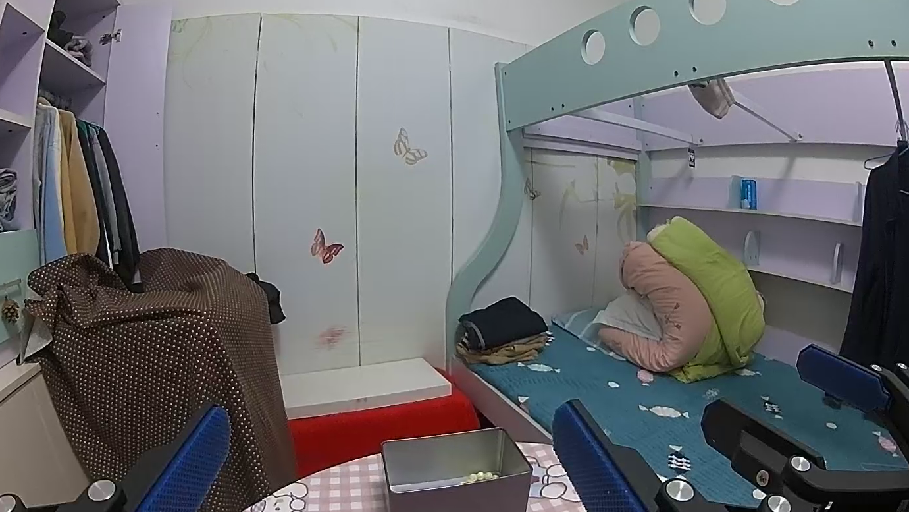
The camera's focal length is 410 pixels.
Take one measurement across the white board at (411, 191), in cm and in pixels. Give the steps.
True size ≈ 38.9 cm
Opposite edges: (357, 191), (450, 191)
Size in pixels = 450 - 357 = 93 px
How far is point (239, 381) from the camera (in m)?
0.81
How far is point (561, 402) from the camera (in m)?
1.19
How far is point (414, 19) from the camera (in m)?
1.50
